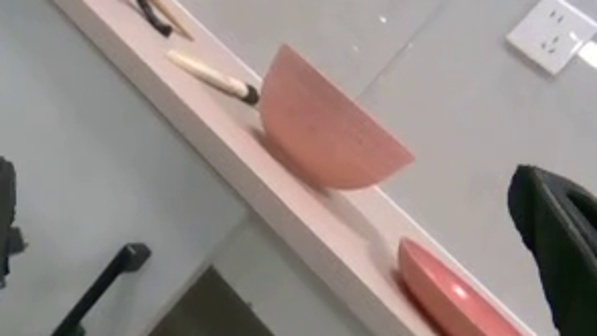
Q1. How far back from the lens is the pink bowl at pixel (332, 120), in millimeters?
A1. 499 millimeters

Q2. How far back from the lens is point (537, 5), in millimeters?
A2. 973 millimeters

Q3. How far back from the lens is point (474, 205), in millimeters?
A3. 957 millimeters

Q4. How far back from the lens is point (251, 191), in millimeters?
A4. 421 millimeters

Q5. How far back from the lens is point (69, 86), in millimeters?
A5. 488 millimeters

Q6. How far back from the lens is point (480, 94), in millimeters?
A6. 977 millimeters

